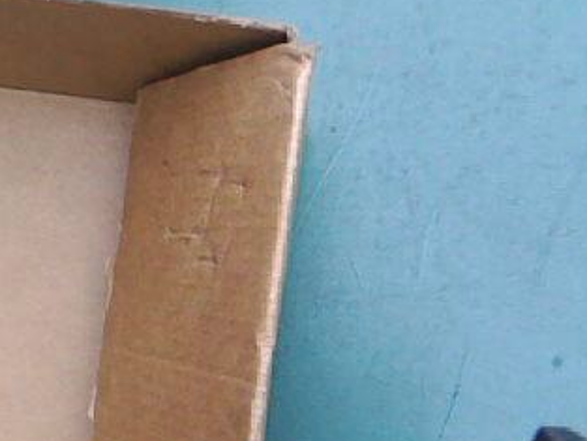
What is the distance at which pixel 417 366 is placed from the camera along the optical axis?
1.133 feet

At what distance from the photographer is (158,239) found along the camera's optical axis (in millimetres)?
298

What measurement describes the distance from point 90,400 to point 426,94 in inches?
6.71

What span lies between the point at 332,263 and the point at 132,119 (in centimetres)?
9.5

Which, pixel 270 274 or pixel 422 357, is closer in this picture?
pixel 270 274

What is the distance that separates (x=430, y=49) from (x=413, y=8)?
0.057 feet

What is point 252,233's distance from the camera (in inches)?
9.84

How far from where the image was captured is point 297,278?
0.350 meters

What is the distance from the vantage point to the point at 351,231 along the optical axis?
0.352 meters

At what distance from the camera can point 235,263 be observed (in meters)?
0.255

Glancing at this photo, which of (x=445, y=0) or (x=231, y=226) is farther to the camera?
(x=445, y=0)

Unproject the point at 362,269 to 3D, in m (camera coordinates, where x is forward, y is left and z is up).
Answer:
(0.350, -0.026, -0.018)

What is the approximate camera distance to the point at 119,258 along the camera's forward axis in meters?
0.329

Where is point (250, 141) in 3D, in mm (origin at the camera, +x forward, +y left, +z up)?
(258, 12, 22)

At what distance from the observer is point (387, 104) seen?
358mm

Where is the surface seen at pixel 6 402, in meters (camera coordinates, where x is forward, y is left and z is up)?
(0.338, 0.107, -0.068)

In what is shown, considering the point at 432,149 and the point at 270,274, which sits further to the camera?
the point at 432,149

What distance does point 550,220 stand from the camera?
35.2 centimetres

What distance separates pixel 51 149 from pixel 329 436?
15.1 cm

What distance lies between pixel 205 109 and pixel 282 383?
0.115m
